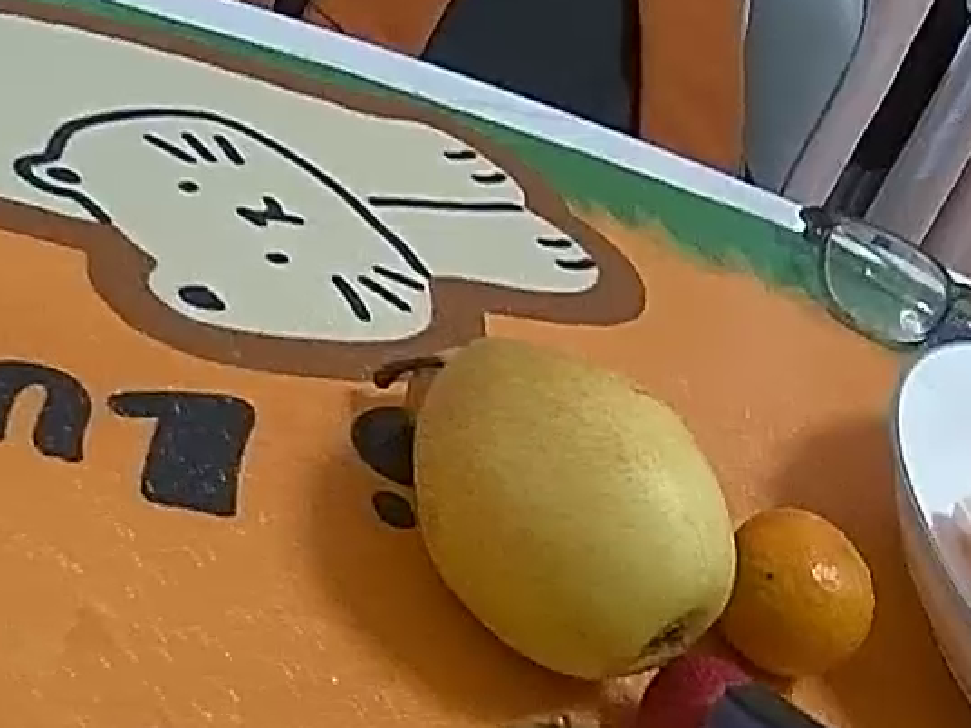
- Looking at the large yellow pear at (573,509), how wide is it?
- I'd put it at 0.078 meters.
